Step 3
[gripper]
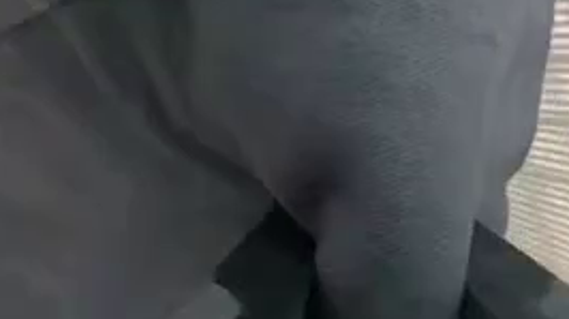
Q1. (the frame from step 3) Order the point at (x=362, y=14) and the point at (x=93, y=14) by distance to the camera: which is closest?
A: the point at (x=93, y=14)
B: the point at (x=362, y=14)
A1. B

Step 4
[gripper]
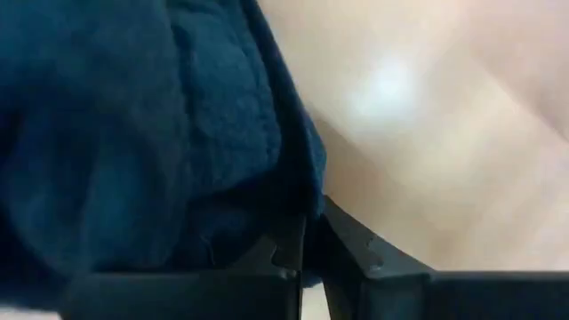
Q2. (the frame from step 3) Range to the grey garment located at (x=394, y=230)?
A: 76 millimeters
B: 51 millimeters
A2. A

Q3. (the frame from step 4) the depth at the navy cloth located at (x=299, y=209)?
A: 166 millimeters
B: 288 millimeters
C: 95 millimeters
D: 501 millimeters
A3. C

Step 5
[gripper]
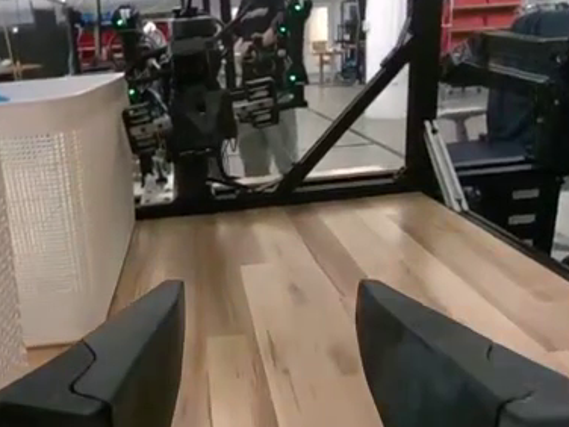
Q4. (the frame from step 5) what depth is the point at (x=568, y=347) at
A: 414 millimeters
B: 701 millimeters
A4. A

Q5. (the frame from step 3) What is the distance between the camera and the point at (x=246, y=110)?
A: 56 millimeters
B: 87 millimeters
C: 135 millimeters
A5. B

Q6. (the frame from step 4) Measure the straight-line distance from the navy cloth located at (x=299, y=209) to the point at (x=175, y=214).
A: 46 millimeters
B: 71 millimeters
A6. A

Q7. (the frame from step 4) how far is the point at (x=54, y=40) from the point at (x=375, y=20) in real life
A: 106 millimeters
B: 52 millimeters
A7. A

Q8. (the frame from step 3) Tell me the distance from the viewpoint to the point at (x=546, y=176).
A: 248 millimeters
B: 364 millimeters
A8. A

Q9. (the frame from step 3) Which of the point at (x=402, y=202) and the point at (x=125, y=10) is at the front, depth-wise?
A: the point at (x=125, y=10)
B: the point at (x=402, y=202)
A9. B

